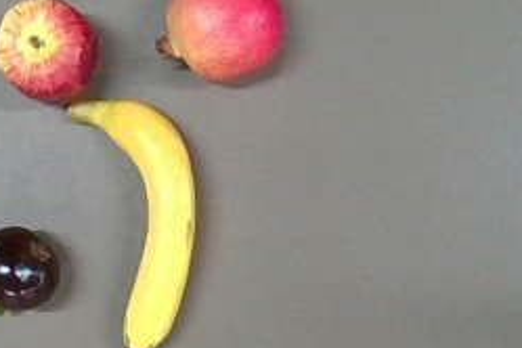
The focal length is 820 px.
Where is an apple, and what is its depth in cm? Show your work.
Location: (49, 40)
Edges: (30, 98), (63, 0)
Apparent size = sqrt((63 - 30)**2 + (98 - 0)**2) = 103 px
Real size ~ 6.8 cm
Distance from the camera = focal length * real size / apparent size = 820 * 6.8 / 103 = 54.1 cm
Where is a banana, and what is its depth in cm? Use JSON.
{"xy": [141, 131], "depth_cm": 57.1}
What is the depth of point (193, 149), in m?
0.603
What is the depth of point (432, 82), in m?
0.587
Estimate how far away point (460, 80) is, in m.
0.585
